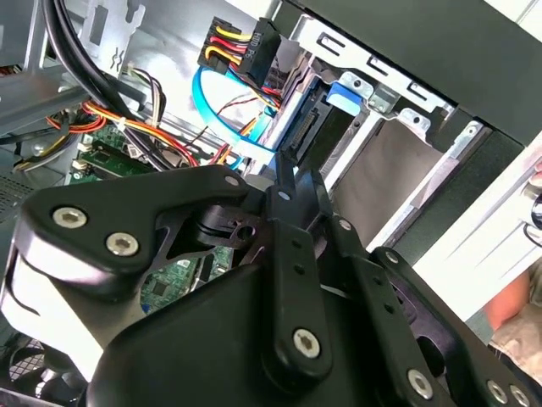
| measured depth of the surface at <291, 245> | 0.091 m |
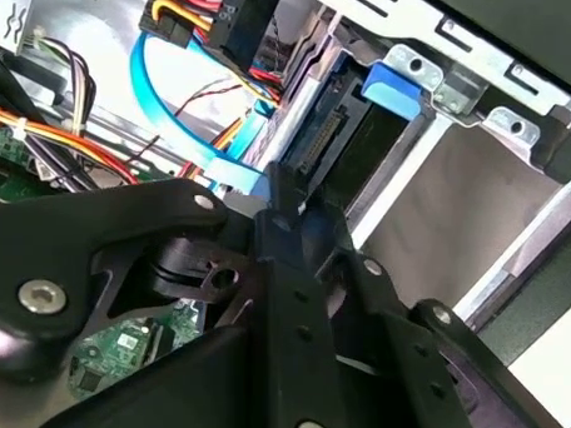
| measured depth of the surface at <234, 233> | 0.116 m |
